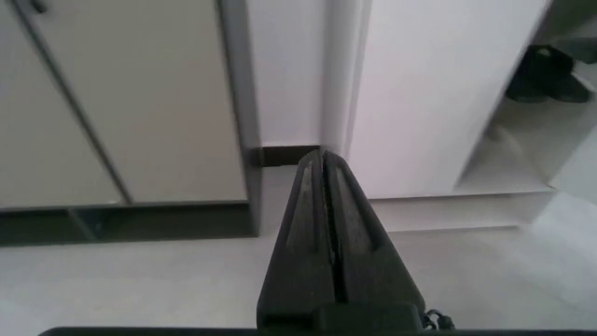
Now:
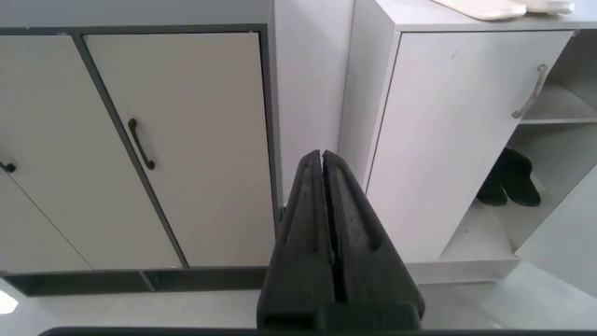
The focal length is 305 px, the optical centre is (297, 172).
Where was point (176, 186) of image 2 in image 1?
[91, 55]
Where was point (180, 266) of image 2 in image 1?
[122, 201]
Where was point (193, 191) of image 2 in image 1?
[117, 65]
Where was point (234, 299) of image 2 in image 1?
[197, 250]
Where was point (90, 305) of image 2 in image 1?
[12, 261]
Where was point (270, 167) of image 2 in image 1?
[221, 18]
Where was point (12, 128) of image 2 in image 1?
out of view
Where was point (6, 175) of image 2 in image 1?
out of view
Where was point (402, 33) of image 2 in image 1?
out of view
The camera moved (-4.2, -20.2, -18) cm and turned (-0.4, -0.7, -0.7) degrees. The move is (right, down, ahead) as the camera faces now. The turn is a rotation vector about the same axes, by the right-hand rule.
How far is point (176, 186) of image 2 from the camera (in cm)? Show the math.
Same point in image 1: (91, 55)
Lens distortion: small
With the camera's turn undone = (91, 55) rotated by (0.4, 0.7, 0.7) degrees = (97, 51)
Parallax in y = 51 - 186 = -135 px
Pixels from centre = 51 - 172 = -121 px
Depth = (focal length * move down - pixels from centre * move ahead) / parallax = (305 * (-20.2) - (-121) * (-18)) / (-135) = (-6161 - 2178) / (-135) = -8339 / (-135) = 61.8 cm
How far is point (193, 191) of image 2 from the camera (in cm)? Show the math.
Same point in image 1: (117, 65)
Lens distortion: small
With the camera's turn undone = (117, 65) rotated by (0.4, 0.7, 0.7) degrees = (123, 61)
Parallax in y = 61 - 191 = -130 px
Pixels from centre = 61 - 172 = -111 px
Depth = (focal length * move down - pixels from centre * move ahead) / parallax = (305 * (-20.2) - (-111) * (-18)) / (-130) = (-6161 - 1998) / (-130) = -8159 / (-130) = 62.8 cm
